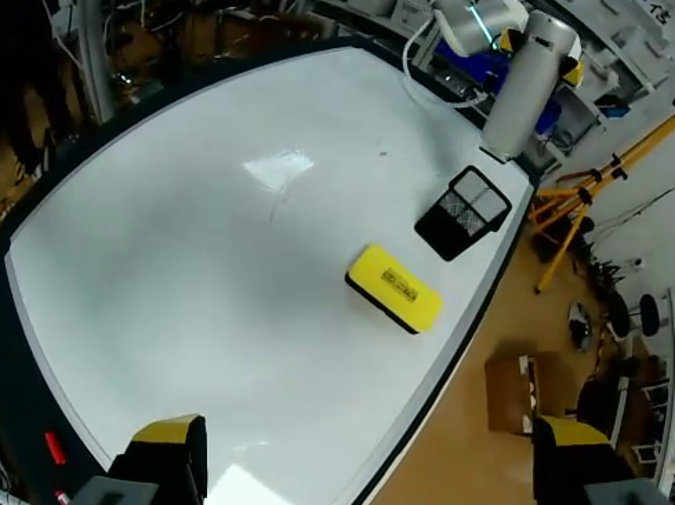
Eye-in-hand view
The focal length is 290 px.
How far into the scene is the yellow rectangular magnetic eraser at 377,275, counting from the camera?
Approx. 31.7 centimeters
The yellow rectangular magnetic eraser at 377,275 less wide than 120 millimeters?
Yes
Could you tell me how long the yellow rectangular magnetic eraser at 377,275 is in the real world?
Approx. 11.0 centimeters
